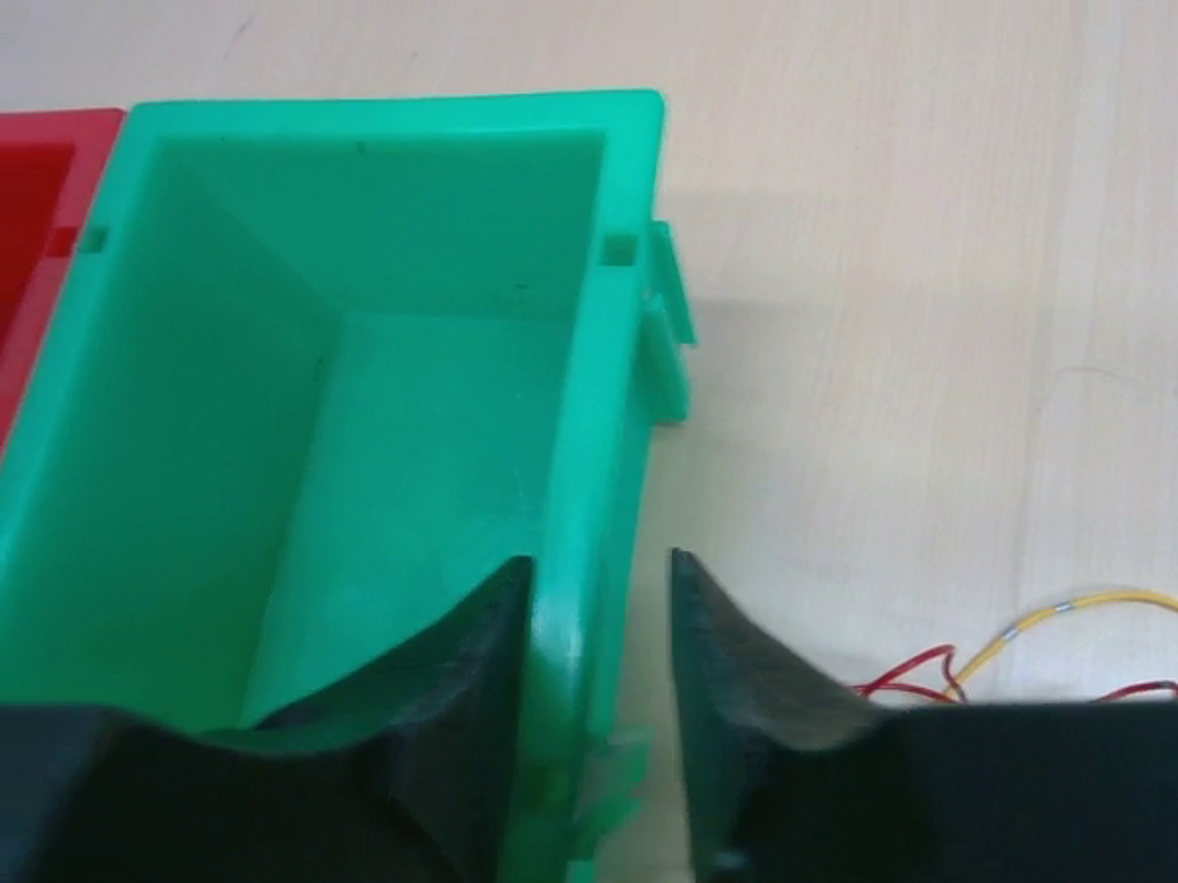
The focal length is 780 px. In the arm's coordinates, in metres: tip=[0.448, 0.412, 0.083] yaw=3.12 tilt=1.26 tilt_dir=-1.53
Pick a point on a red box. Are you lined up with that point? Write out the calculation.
Red box: pixel (53, 151)
Spot straight below the gripper: (602, 573)
Error right in the image ≈ -0.113 m
Error up in the image ≈ 0.091 m
Image right, in the arm's axes = (cos(yaw), sin(yaw)) = (cos(3.12), sin(3.12)) = (-1.000, 0.022)
Image up, in the arm's axes = (-sin(yaw), cos(yaw)) = (-0.022, -1.000)
Move = error right × image right + error up × image up = -0.113 × (-1.000, 0.022) + 0.091 × (-0.022, -1.000) = (0.111, -0.093) m
Goal = tip + move = (0.448, 0.412) + (0.111, -0.093) = (0.559, 0.319) m
Distance to move = √(0.111² + (-0.093)²) = 0.145 m
Lined up (within 0.02 m)? 0.145 ≥ 0.02, so no
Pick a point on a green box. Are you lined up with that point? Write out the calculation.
Green box: pixel (362, 360)
Spot straight below the gripper: (602, 573)
Error right in the image ≈ -0.078 m
Error up in the image ≈ 0.075 m
Image right, in the arm's axes = (cos(yaw), sin(yaw)) = (cos(3.12), sin(3.12)) = (-1.000, 0.022)
Image up, in the arm's axes = (-sin(yaw), cos(yaw)) = (-0.022, -1.000)
Move = error right × image right + error up × image up = -0.078 × (-1.000, 0.022) + 0.075 × (-0.022, -1.000) = (0.076, -0.077) m
Goal = tip + move = (0.448, 0.412) + (0.076, -0.077) = (0.524, 0.335) m
Distance to move = √(0.076² + (-0.077)²) = 0.108 m
Lined up (within 0.02 m)? 0.108 ≥ 0.02, so no
